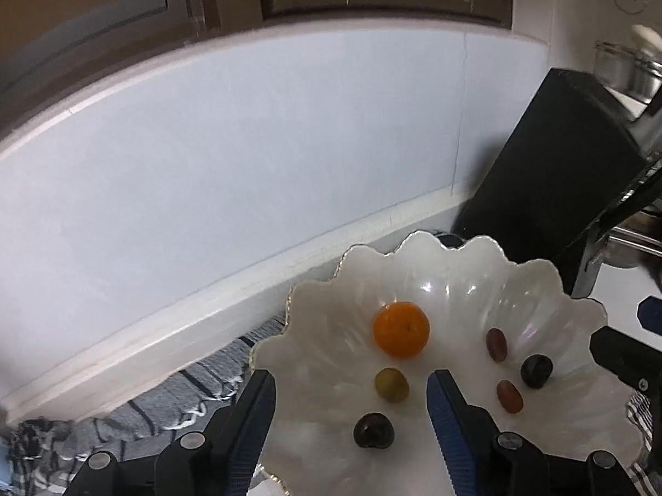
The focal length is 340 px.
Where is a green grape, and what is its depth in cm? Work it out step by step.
Position in the image: (391, 385)
Edges: (378, 372), (405, 399)
Apparent size = √((405 - 378)² + (399 - 372)²) = 38 px
True size ≈ 3.0 cm
Depth = focal length × true size / apparent size = 340 × 3.0 / 38 = 26.8 cm
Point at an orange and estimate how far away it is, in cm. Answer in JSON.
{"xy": [402, 329], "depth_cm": 26.2}
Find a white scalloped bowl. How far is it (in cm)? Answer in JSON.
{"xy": [546, 301], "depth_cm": 26.3}
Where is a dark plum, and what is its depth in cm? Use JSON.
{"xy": [373, 429], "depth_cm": 22.0}
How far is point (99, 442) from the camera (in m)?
0.223
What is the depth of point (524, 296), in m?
0.275
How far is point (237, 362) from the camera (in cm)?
28.4
